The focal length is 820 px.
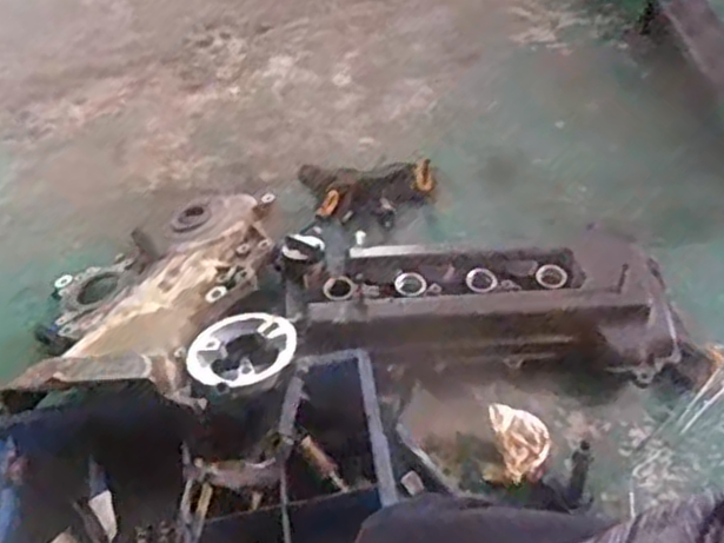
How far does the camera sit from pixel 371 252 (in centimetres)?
101.6

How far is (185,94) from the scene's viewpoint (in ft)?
4.35

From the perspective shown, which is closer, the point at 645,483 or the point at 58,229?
the point at 645,483

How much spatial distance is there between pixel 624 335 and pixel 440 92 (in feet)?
1.69

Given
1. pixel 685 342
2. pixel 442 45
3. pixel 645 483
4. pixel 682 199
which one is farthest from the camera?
pixel 442 45

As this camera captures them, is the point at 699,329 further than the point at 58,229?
No

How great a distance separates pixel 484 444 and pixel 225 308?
343 mm

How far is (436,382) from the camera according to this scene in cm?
96.4

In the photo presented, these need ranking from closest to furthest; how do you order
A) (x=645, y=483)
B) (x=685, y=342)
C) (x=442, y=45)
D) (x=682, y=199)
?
(x=645, y=483) < (x=685, y=342) < (x=682, y=199) < (x=442, y=45)

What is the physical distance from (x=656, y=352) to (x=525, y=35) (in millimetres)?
639

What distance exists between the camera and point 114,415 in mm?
863

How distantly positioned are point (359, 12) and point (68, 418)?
0.85 metres

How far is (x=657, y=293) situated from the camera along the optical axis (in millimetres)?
991

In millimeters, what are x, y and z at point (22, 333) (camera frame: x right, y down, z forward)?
(-447, 83, 1104)

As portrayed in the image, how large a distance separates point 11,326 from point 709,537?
110.9 cm

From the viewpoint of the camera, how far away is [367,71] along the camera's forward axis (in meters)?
1.30

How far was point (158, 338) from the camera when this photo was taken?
3.113 ft

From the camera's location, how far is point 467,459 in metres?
0.93

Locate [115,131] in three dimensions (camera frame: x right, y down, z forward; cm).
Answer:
(-38.9, -22.2, 132.3)

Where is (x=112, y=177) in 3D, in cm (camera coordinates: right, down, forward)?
(-37.9, -14.3, 126.7)

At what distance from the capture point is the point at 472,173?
1.18 m

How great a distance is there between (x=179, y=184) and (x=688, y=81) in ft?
2.48

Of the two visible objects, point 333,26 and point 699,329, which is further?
point 333,26
